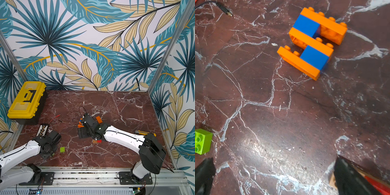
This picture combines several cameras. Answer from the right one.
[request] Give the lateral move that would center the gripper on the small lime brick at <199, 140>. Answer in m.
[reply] 0.127 m left
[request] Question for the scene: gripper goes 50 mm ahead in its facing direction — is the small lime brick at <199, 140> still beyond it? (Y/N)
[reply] Y
